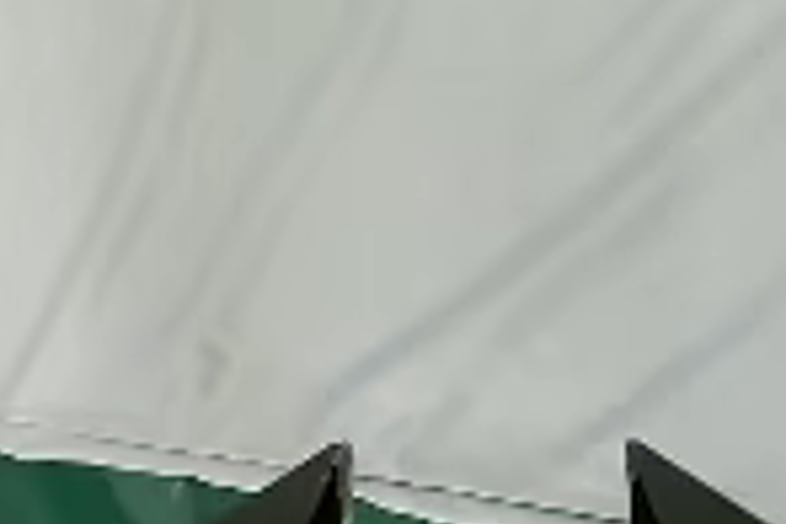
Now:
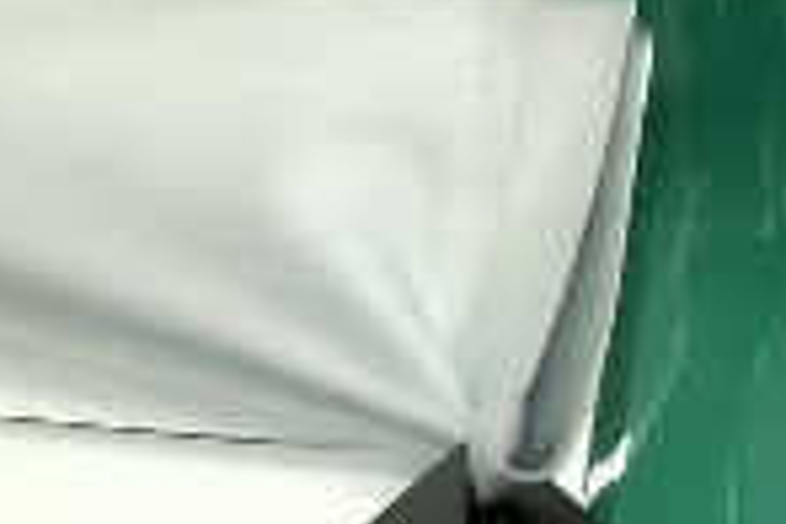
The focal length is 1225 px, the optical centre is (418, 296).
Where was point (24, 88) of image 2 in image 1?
out of view
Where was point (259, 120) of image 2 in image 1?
out of view
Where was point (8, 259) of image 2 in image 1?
out of view
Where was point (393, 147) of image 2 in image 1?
out of view
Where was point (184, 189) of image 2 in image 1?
out of view
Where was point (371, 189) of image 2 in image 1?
out of view
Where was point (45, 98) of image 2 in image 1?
out of view
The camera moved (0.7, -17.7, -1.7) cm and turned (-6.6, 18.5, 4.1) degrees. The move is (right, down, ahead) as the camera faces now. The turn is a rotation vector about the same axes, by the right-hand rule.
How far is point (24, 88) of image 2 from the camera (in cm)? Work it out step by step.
Same point in image 1: out of view, so can't triangulate
Depth ≈ 25.4 cm
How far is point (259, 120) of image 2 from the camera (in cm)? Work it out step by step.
Same point in image 1: out of view, so can't triangulate
Depth ≈ 24.3 cm
